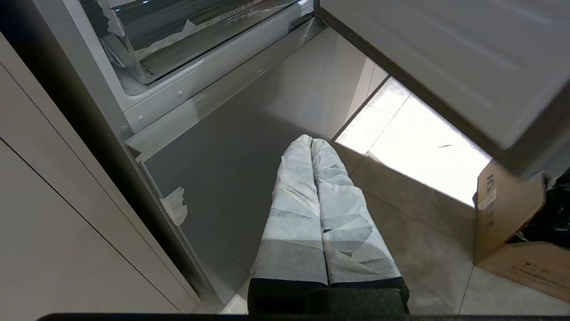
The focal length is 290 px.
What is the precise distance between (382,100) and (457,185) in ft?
2.059

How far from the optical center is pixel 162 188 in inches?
18.70

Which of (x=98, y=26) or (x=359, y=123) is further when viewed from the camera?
(x=359, y=123)

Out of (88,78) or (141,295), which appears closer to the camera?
(88,78)

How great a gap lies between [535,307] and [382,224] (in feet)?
1.809

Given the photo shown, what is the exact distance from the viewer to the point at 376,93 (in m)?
1.697

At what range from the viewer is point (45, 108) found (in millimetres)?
365

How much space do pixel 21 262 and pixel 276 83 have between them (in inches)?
20.75

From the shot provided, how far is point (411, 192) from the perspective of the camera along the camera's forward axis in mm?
1266

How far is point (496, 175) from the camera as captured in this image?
1.135 m

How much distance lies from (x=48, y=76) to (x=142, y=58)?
11.8 cm

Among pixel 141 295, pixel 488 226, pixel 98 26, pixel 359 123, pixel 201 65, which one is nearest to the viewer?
pixel 98 26

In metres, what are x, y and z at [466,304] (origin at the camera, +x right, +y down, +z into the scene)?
(0.621, 0.478, 0.978)

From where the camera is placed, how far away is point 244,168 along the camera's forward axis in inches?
26.17

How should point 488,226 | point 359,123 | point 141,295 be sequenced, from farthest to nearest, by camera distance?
1. point 359,123
2. point 488,226
3. point 141,295

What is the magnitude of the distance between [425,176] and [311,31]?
37.40 inches

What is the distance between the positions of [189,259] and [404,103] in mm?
1441

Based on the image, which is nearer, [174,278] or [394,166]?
[174,278]

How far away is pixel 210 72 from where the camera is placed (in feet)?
1.732

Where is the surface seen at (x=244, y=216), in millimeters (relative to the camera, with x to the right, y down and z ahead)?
(-110, 138, 777)

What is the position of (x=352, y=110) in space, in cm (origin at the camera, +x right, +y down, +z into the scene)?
(32.8, -26.1, 140.2)

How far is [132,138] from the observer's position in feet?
1.461

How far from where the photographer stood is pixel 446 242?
112.0 centimetres
